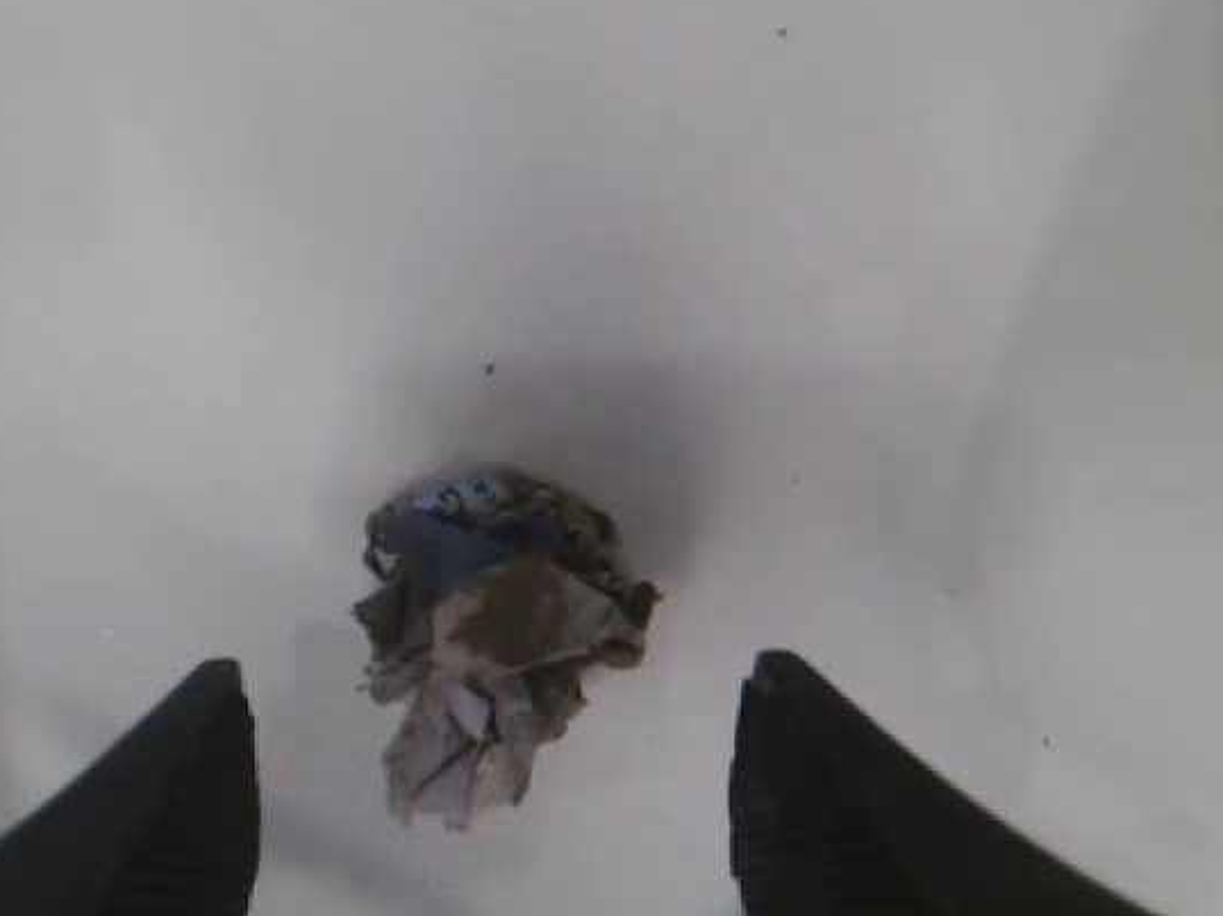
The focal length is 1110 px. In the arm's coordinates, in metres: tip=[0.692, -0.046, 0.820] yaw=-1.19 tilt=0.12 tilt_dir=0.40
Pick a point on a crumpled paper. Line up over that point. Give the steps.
Crumpled paper: pixel (496, 637)
Spot straight below the gripper: (489, 682)
Gap right in the image ≈ 0.002 m
Gap up in the image ≈ 0.005 m
Image right, in the arm's axes = (cos(yaw), sin(yaw)) = (cos(-1.19), sin(-1.19)) = (0.372, -0.928)
Image up, in the arm's axes = (-sin(yaw), cos(yaw)) = (0.928, 0.372)
Move = gap right × image right + gap up × image up = 0.002 × (0.372, -0.928) + 0.005 × (0.928, 0.372) = (0.005, 0.000) m
Target = tip + move = (0.692, -0.046) + (0.005, 0.000) = (0.697, -0.046) m
Length of the move = √(0.005² + 0.000²) = 0.005 m
Lined up before the move (within 0.02 m)? 0.005 < 0.02, so yes
